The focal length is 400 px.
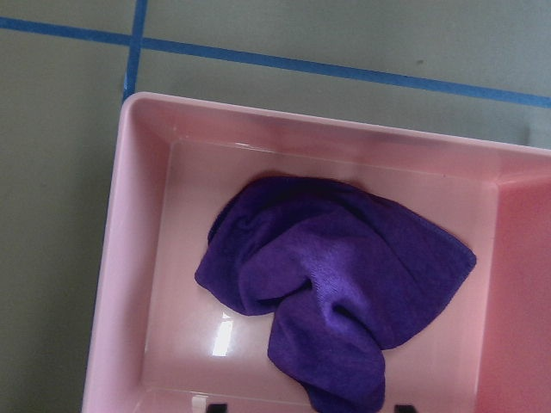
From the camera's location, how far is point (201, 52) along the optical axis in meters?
0.358

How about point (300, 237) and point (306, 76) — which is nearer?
point (300, 237)

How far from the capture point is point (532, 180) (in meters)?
0.331

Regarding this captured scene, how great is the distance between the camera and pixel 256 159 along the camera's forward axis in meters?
0.353

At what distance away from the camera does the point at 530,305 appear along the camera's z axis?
31.9 cm

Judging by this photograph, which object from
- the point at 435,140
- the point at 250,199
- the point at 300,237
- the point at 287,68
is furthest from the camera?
the point at 287,68

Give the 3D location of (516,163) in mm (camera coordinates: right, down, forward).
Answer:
(188, -32, 310)

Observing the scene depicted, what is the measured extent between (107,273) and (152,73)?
192 mm

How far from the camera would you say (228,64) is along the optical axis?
359mm

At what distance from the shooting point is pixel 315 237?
0.314 meters

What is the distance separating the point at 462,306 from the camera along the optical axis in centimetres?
36.0

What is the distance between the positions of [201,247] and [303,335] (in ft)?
0.376

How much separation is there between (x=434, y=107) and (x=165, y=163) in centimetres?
24.7

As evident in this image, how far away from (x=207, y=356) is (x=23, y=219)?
20.1 centimetres

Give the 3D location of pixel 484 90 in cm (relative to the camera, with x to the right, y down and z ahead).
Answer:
(19.2, -10.6, 36.8)

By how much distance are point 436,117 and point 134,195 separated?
10.70 inches

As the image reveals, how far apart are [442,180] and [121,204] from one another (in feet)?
0.892

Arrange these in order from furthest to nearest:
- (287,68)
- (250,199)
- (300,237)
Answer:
(287,68) > (250,199) > (300,237)

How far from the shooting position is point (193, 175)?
1.147 ft

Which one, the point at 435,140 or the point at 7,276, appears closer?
the point at 435,140

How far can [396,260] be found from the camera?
333mm

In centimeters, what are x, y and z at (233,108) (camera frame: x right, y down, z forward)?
(-2.8, -6.3, 26.1)
